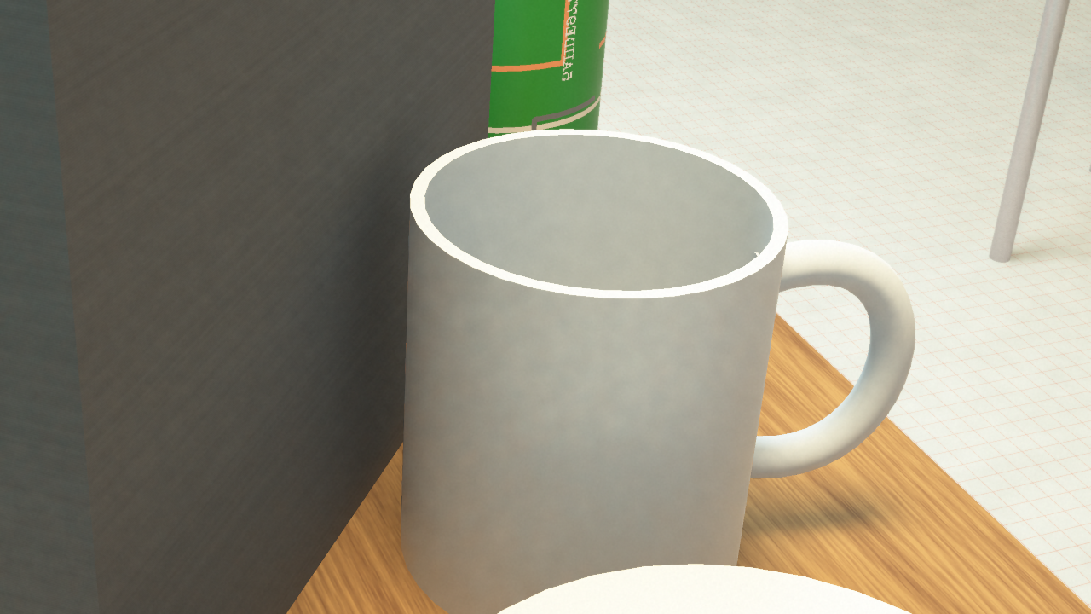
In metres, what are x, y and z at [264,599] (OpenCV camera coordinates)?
(-0.058, 0.060, 0.341)

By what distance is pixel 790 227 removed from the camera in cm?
226.2

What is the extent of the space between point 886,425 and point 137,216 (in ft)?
0.794

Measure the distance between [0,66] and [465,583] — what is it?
0.547ft

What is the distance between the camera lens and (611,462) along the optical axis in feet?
1.072

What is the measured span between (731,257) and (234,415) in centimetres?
12.1

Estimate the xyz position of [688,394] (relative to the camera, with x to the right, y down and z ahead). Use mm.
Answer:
(28, 17, 324)

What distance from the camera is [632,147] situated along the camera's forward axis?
37.4 cm

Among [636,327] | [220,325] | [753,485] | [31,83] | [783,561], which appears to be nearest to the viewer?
[31,83]

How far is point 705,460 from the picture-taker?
336mm

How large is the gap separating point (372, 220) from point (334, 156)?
32 mm

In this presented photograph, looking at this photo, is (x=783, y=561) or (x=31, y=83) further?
(x=783, y=561)

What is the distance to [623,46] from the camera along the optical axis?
2.829m

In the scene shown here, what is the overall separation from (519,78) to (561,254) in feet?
0.340

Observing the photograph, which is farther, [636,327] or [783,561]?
[783,561]

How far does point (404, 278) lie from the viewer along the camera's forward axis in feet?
1.277

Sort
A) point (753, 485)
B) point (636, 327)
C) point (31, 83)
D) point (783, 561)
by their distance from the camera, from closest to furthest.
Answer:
point (31, 83) → point (636, 327) → point (783, 561) → point (753, 485)

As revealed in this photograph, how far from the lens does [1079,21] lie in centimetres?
310.3

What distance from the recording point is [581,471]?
32.8 cm

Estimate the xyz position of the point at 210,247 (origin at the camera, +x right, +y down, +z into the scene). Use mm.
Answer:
(-57, -10, 281)

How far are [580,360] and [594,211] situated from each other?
0.075 meters

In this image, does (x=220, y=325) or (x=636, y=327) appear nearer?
(x=220, y=325)

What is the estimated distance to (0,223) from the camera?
236 mm
